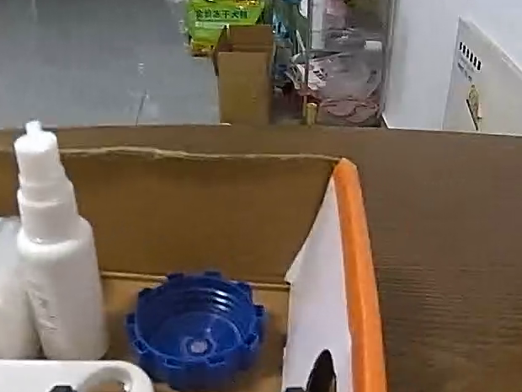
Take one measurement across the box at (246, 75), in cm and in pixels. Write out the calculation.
Real size ~ 17.0 cm
Edge pixels: (216, 75), (270, 75)
Size in pixels = 270 - 216 = 54 px
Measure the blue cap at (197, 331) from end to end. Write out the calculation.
Real size ~ 5.2 cm
Edge pixels: (129, 337), (265, 327)
Size in pixels = sqrt((265 - 129)**2 + (337 - 327)**2) = 136 px
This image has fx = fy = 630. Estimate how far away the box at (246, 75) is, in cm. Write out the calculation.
Distance from the camera = focal length * real size / size in pixels = 630 * 17.0 / 54 = 198.3 cm
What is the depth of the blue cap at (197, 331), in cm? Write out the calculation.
Distance from the camera = focal length * real size / size in pixels = 630 * 5.2 / 136 = 24.1 cm
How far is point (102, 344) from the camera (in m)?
0.251
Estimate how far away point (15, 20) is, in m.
3.193
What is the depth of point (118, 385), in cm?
22.1
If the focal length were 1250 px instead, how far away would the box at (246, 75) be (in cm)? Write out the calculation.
Distance from the camera = focal length * real size / size in pixels = 1250 * 17.0 / 54 = 393.5 cm
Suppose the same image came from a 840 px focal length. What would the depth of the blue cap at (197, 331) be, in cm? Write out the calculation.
Distance from the camera = focal length * real size / size in pixels = 840 * 5.2 / 136 = 32.1 cm
